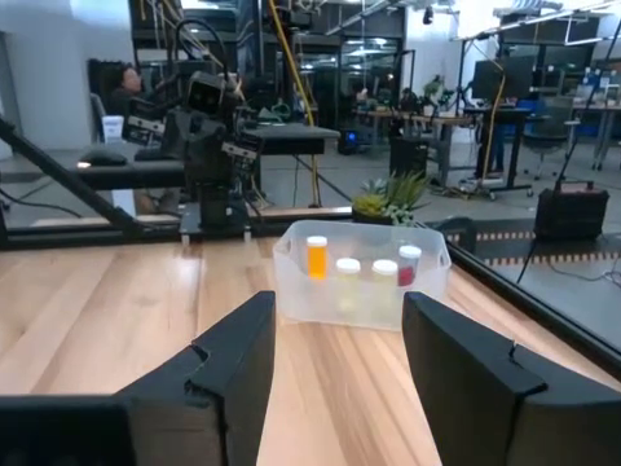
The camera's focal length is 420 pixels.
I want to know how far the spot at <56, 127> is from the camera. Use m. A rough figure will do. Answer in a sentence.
Looking through the camera, the spot at <56, 127> is about 4.8m away.
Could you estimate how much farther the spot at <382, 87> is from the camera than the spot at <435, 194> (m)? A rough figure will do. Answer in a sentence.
The depth of the spot at <382, 87> exceeds that of the spot at <435, 194> by 0.7m.
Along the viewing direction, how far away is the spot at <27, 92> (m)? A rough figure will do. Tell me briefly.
The depth of the spot at <27, 92> is 4.6m.
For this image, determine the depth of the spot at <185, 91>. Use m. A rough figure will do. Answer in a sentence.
Seen from the camera, the spot at <185, 91> lies at a depth of 0.6m.
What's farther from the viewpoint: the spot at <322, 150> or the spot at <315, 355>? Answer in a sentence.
Looking at the spot at <322, 150> and the spot at <315, 355>, the one further back is the spot at <322, 150>.
